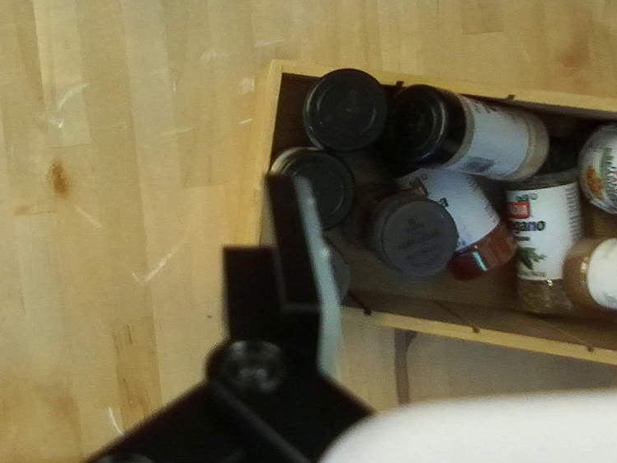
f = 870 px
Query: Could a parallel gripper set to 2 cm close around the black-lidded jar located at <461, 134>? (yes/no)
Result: no
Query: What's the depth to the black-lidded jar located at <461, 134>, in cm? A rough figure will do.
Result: Relative to the camera, the black-lidded jar located at <461, 134> sits at a depth of 47 cm.
